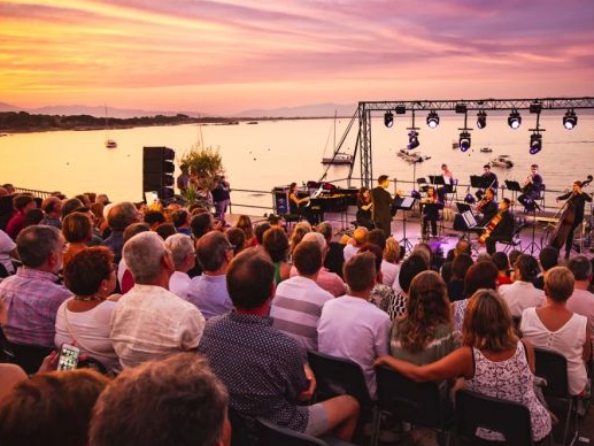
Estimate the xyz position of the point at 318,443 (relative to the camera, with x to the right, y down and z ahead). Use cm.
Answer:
(9, 93, 211)

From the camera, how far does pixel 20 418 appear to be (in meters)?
1.16

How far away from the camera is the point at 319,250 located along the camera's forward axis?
12.0 ft

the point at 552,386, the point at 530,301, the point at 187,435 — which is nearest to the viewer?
the point at 187,435

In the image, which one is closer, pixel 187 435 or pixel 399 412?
pixel 187 435

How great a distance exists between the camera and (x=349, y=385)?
3081mm

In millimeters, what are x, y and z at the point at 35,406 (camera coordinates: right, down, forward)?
(-641, 448, 1174)

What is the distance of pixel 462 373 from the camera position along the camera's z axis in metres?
3.11

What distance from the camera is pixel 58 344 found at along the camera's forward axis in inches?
115

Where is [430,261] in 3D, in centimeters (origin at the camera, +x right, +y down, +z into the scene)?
(154, 45, 583)

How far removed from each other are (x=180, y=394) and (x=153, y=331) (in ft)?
5.04

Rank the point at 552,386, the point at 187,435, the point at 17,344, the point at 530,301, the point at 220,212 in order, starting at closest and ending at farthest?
1. the point at 187,435
2. the point at 17,344
3. the point at 552,386
4. the point at 530,301
5. the point at 220,212

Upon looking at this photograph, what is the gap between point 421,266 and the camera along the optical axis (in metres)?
4.09

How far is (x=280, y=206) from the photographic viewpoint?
15093 mm

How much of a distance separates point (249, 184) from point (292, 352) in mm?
52104

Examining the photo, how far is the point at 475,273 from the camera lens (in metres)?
4.17

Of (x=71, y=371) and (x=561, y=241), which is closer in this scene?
(x=71, y=371)

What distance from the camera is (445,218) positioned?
17.2 meters

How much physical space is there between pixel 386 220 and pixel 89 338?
928 centimetres

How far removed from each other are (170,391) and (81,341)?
1.90 metres

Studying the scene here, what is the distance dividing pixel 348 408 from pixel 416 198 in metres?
13.0

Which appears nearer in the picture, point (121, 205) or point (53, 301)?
point (53, 301)

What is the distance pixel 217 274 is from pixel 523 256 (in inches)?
113
